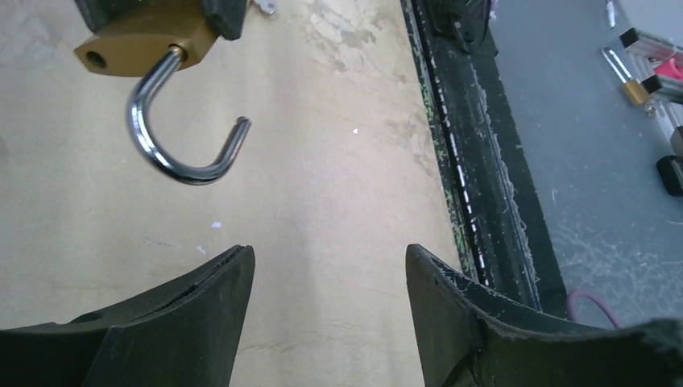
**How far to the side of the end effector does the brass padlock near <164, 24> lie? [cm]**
Left: 4.2 cm

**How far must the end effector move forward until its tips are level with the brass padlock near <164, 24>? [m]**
0.016 m

